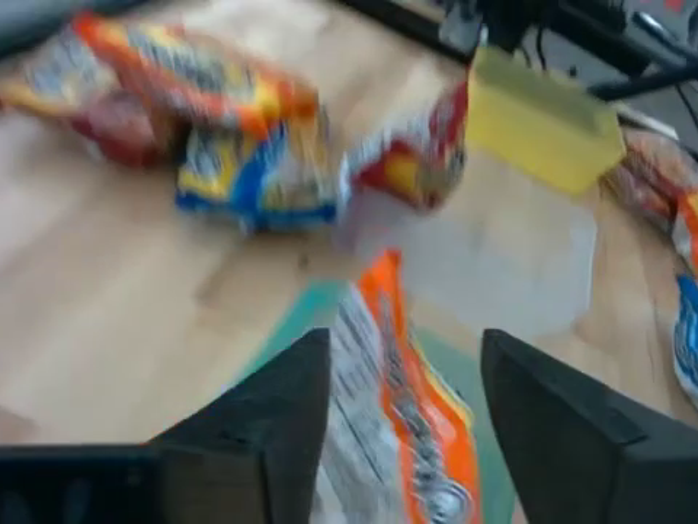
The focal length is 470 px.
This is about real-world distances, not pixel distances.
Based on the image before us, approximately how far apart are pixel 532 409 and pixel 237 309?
23.8 cm

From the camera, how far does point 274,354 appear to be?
284 mm

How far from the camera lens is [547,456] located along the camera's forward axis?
75 millimetres

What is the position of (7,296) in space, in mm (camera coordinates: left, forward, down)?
(184, 258, 18)

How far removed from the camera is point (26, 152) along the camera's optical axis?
32.6 centimetres

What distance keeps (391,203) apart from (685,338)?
0.886 feet

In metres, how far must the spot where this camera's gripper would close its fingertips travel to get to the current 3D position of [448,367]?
0.219

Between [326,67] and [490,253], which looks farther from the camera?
[326,67]

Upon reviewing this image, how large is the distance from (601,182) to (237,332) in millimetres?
486

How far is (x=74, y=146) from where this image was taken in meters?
0.342

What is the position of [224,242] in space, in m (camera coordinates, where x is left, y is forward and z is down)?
(0.085, 0.328, -0.014)

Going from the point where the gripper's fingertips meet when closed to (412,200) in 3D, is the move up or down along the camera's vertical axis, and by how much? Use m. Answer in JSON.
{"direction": "up", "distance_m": 0.061}

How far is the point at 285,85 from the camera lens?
34.7 cm

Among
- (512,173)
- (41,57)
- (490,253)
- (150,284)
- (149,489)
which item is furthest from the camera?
(512,173)

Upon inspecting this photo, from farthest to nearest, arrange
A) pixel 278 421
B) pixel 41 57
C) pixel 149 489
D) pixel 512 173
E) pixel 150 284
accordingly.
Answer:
pixel 512 173
pixel 41 57
pixel 150 284
pixel 278 421
pixel 149 489

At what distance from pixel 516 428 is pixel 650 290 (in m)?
0.446

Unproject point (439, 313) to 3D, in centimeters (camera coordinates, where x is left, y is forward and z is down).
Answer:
(-6.7, 34.5, 3.8)

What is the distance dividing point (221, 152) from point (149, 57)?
0.245 feet

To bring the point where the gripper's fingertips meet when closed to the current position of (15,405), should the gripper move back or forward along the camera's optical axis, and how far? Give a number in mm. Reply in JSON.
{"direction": "forward", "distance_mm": 116}

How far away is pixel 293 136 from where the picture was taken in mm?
360

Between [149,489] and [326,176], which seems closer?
[149,489]

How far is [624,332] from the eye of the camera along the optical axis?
1.287 ft

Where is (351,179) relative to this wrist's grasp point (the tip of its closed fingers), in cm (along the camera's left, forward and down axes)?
(1.2, 19.5, -7.3)

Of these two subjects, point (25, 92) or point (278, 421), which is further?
point (25, 92)

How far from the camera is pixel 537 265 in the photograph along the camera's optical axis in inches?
16.41

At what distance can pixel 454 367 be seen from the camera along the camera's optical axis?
0.317m

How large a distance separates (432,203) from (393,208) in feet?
0.113
